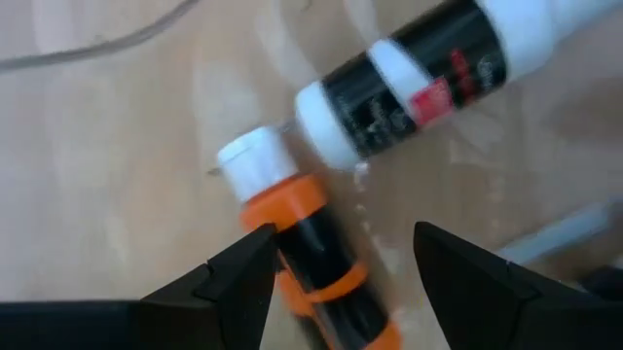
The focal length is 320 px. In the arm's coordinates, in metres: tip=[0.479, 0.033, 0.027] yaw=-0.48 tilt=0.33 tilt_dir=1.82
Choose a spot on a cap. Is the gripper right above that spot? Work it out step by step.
Cap: at (256, 161)
Spot straight below the gripper: (350, 219)
Offset right in the image ≈ -0.032 m
Offset up in the image ≈ 0.025 m
Image right, in the arm's axes = (cos(yaw), sin(yaw)) = (cos(-0.48), sin(-0.48)) = (0.887, -0.462)
Image up, in the arm's axes = (-sin(yaw), cos(yaw)) = (0.462, 0.887)
Move = offset right · image right + offset up · image up = -0.032 · (0.887, -0.462) + 0.025 · (0.462, 0.887) = (-0.017, 0.037) m
Goal = tip + move = (0.479, 0.033) + (-0.017, 0.037) = (0.462, 0.070) m
Length of the move = √((-0.017)² + 0.037²) = 0.041 m
Lined up (within 0.02 m)? 0.041 ≥ 0.02, so no
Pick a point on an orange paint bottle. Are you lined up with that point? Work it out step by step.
Orange paint bottle: at (332, 300)
Spot straight below the gripper: (350, 219)
Offset right in the image ≈ -0.004 m
Offset up in the image ≈ -0.026 m
Image right, in the arm's axes = (cos(yaw), sin(yaw)) = (cos(-0.48), sin(-0.48)) = (0.887, -0.462)
Image up, in the arm's axes = (-sin(yaw), cos(yaw)) = (0.462, 0.887)
Move = offset right · image right + offset up · image up = -0.004 · (0.887, -0.462) + (-0.026) · (0.462, 0.887) = (-0.016, -0.021) m
Goal = tip + move = (0.479, 0.033) + (-0.016, -0.021) = (0.463, 0.012) m
Length of the move = √((-0.016)² + (-0.021)²) = 0.026 m
Lined up (within 0.02 m)? 0.026 ≥ 0.02, so no
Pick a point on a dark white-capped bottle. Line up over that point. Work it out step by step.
Dark white-capped bottle: at (481, 42)
Spot straight below the gripper: (350, 219)
Offset right in the image ≈ 0.041 m
Offset up in the image ≈ 0.060 m
Image right, in the arm's axes = (cos(yaw), sin(yaw)) = (cos(-0.48), sin(-0.48)) = (0.887, -0.462)
Image up, in the arm's axes = (-sin(yaw), cos(yaw)) = (0.462, 0.887)
Move = offset right · image right + offset up · image up = 0.041 · (0.887, -0.462) + 0.060 · (0.462, 0.887) = (0.064, 0.034) m
Goal = tip + move = (0.479, 0.033) + (0.064, 0.034) = (0.543, 0.067) m
Length of the move = √(0.064² + 0.034²) = 0.072 m
Lined up already (within 0.02 m)? 0.072 ≥ 0.02, so no
